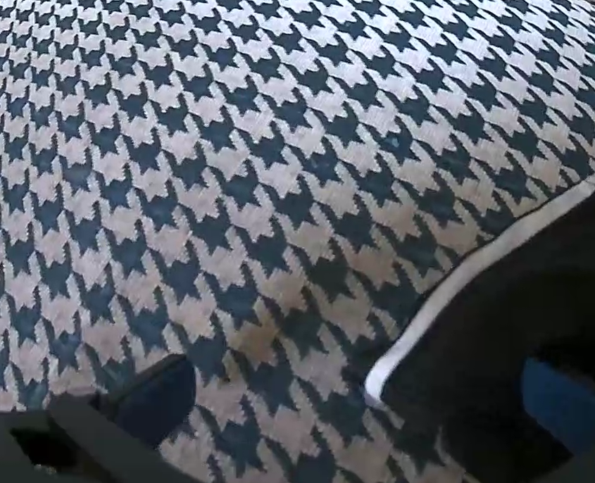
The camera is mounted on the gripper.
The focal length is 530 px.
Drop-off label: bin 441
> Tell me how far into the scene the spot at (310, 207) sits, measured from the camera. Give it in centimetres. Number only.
19.6
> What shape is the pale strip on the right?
It is a long, narrow band with a gentle curve.
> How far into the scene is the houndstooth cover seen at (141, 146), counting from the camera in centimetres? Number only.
22.1
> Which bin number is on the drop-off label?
Bin 441
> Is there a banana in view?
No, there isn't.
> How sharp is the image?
Somewhat soft and grainy
